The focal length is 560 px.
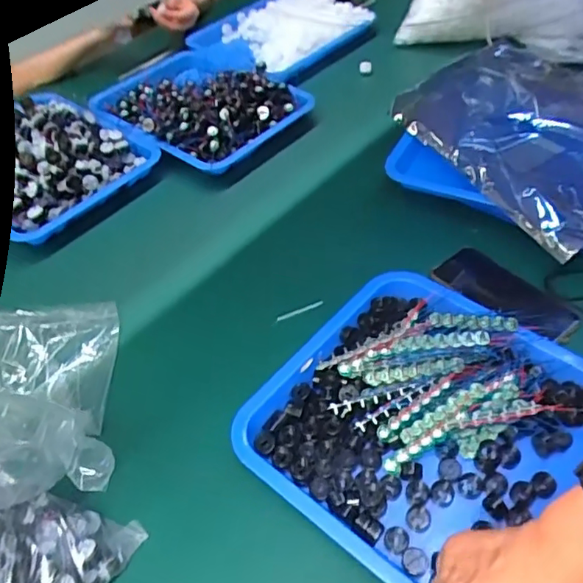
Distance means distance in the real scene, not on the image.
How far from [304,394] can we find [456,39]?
70.8cm

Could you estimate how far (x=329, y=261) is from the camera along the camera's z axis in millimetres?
753

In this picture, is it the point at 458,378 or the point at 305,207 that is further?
the point at 305,207

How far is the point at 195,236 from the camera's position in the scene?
85.5 cm

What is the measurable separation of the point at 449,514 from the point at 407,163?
0.427 meters

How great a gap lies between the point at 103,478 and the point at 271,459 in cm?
17.5

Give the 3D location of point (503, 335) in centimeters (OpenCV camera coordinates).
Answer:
(22.0, 4.6, 58.2)

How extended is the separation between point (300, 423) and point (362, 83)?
608 mm

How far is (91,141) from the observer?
32.43 inches

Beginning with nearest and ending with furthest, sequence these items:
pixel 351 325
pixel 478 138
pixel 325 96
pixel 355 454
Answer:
pixel 355 454 → pixel 351 325 → pixel 478 138 → pixel 325 96

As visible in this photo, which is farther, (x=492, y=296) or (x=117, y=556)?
(x=492, y=296)

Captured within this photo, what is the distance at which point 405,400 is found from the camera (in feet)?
1.780

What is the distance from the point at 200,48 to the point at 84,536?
80.9 centimetres

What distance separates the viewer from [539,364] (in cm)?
58.0

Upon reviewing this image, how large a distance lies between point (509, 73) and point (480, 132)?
9.7cm

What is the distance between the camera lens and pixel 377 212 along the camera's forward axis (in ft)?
2.542

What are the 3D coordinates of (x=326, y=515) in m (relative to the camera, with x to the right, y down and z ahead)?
(0.030, 0.192, 0.479)

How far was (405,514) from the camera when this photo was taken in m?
0.503

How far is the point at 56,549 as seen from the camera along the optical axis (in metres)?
0.446

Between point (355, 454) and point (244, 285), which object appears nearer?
point (355, 454)

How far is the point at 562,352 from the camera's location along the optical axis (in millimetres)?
576

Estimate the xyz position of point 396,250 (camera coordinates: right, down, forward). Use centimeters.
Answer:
(14.0, -5.5, 75.0)

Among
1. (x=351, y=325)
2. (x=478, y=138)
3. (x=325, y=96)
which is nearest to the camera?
(x=351, y=325)
